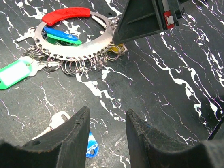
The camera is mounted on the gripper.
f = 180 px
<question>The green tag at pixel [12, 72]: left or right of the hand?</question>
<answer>left</answer>
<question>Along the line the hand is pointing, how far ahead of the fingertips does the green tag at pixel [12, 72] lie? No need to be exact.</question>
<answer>7 centimetres</answer>
